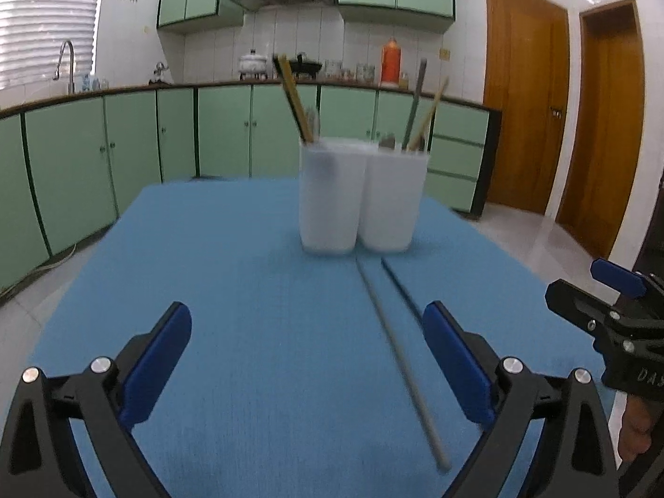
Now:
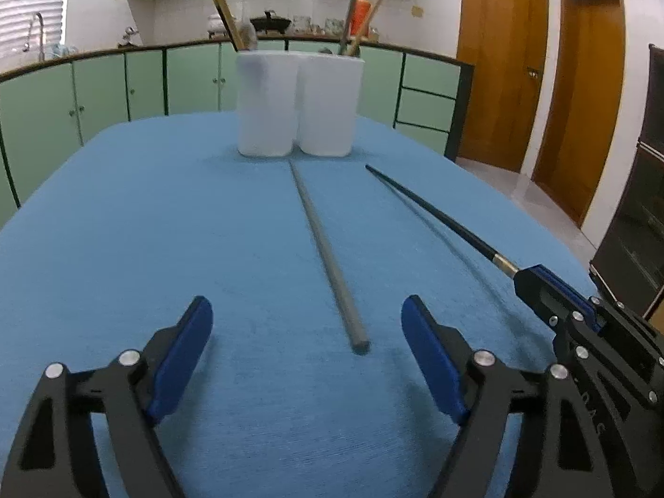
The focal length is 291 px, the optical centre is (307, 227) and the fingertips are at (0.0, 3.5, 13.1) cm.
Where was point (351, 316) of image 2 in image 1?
[436, 442]
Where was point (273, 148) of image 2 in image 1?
[338, 244]
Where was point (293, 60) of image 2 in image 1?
[361, 159]
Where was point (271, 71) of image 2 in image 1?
[341, 170]
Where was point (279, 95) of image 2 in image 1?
[347, 194]
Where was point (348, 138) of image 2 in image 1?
[409, 232]
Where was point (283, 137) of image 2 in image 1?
[348, 233]
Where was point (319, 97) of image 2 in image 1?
[385, 195]
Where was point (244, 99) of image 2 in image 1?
[312, 195]
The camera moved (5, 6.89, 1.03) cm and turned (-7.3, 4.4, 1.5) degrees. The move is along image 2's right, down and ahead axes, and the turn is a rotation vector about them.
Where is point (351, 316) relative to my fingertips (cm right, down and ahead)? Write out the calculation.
Match in image 1: (436, 442)
Lens distortion: too large to triangulate
Depth: about 13.9 cm
Right of the camera: about 2.2 cm
Down from the camera: about 4.5 cm
Offset = (right, down, depth) - fingertips = (2.2, 4.5, 13.9) - (0.0, 3.5, 13.1) = (2.2, 1.0, 0.8) cm
Would the fingertips close on that exact spot? maybe
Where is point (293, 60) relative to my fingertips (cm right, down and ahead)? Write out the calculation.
Match in image 1: (361, 159)
Lens distortion: too large to triangulate
Depth: about 28.1 cm
Right of the camera: about -1.6 cm
Down from the camera: about -18.2 cm
Offset = (right, down, depth) - fingertips = (-1.6, -18.2, 28.1) - (0.0, 3.5, 13.1) = (-1.6, -21.7, 15.0) cm
Would the fingertips close on that exact spot? no
